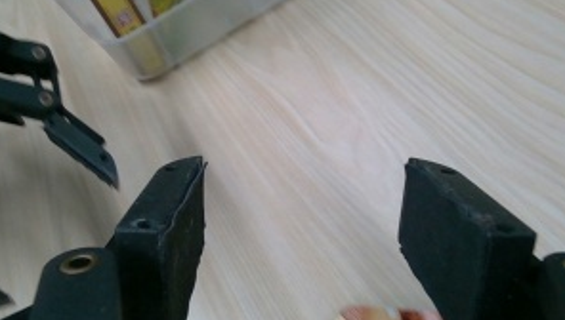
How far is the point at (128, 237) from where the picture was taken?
Approximately 7 cm
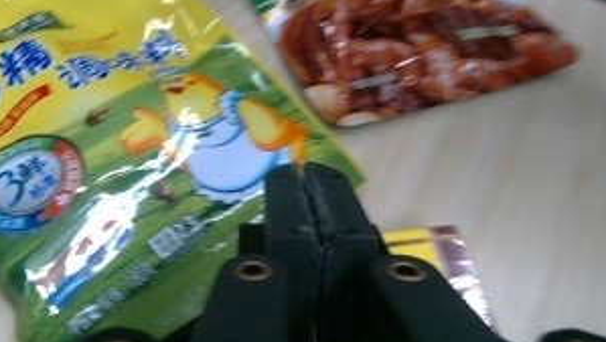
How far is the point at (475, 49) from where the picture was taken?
Approximately 25 cm
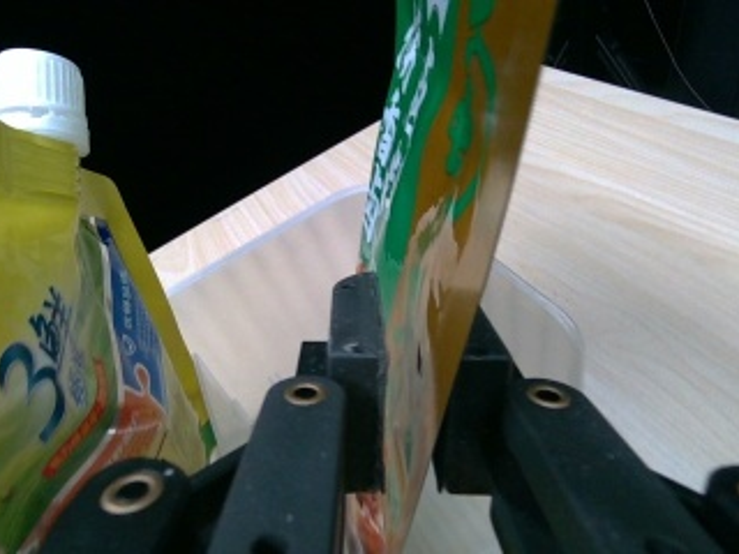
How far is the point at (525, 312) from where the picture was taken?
Approximately 19 cm
